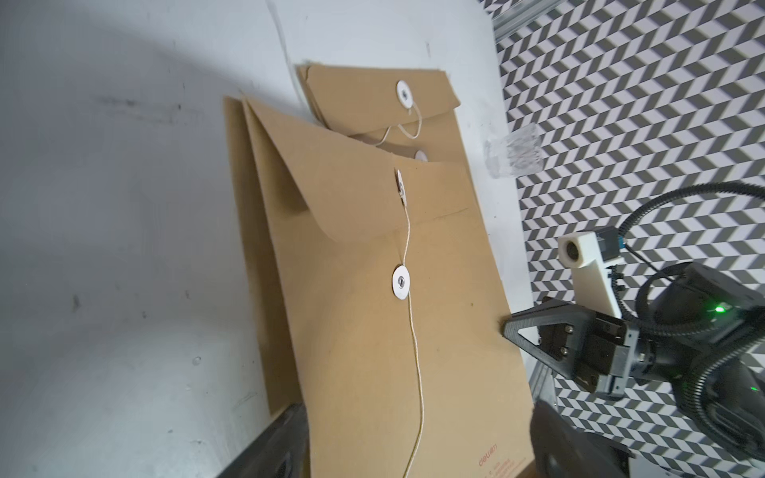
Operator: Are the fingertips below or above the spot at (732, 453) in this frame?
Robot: above
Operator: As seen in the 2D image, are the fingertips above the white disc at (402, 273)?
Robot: no
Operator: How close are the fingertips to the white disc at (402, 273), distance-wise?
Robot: approx 99 mm
